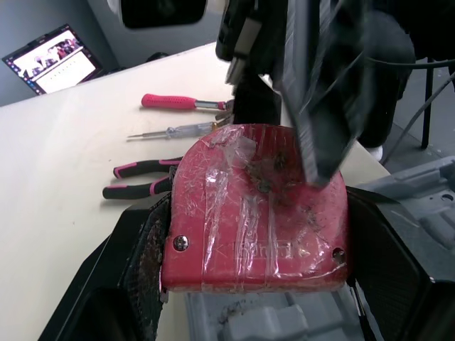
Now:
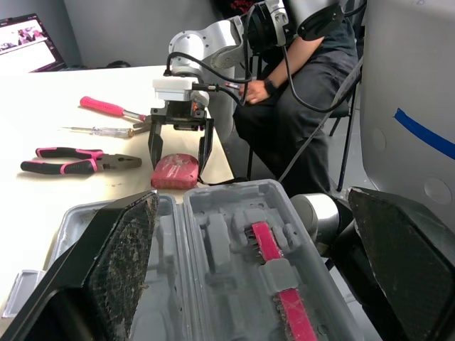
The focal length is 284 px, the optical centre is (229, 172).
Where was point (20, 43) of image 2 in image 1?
[60, 58]
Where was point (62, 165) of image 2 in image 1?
[150, 185]
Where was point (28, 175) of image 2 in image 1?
[113, 203]
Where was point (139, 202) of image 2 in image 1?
on the gripper
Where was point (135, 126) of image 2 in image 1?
[217, 117]
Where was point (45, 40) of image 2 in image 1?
[82, 49]
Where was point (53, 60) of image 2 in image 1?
[93, 68]
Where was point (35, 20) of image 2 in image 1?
[68, 31]
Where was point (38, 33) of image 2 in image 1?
[74, 43]
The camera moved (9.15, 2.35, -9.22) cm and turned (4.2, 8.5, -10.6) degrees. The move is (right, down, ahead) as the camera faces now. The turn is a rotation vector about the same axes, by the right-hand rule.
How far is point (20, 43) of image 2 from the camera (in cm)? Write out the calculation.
Same point in image 1: (60, 58)
Lens distortion: small
With the camera's turn undone = (60, 58) rotated by (-4.2, -8.5, 10.6) degrees = (29, 37)
Parallax in x = 29 − 20 = 9 px, too small to triangulate
Estimated depth ≈ 79.8 cm
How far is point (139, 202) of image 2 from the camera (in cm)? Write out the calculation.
Same point in image 1: it moves with the camera, so can't triangulate
Estimated depth ≈ 8.4 cm
